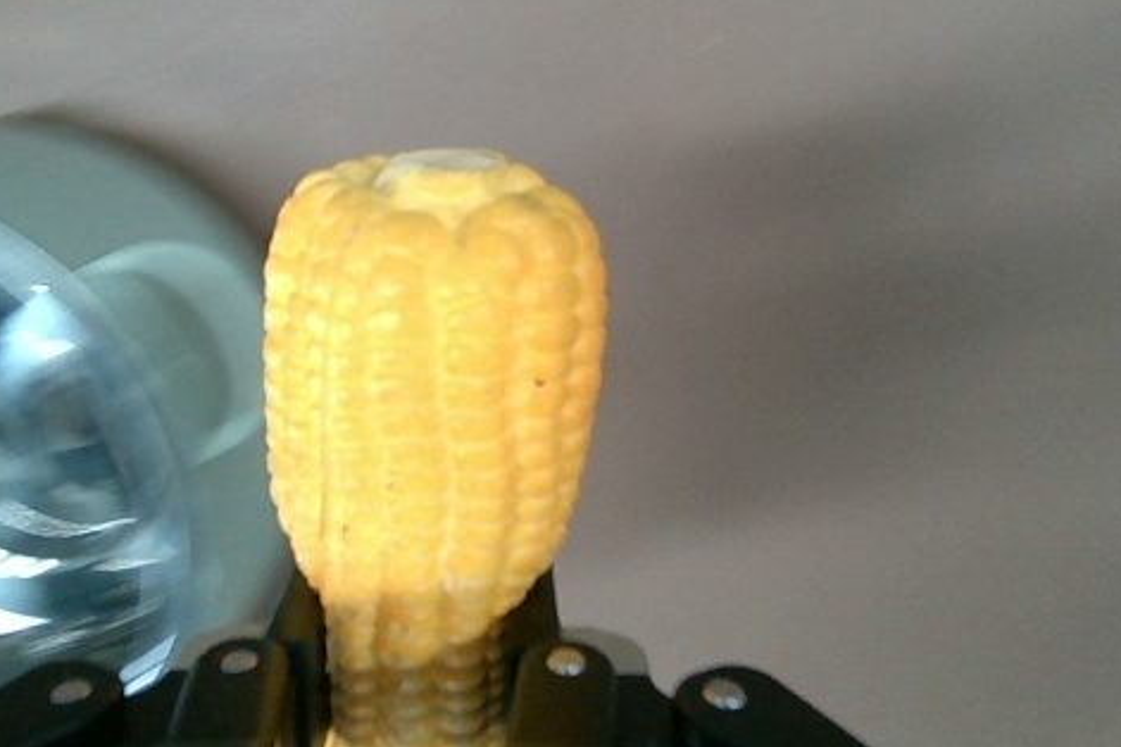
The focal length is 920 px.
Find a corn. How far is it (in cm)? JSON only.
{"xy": [434, 284], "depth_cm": 11.7}
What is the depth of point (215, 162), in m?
0.392
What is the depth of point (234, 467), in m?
0.299
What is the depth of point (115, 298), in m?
0.280
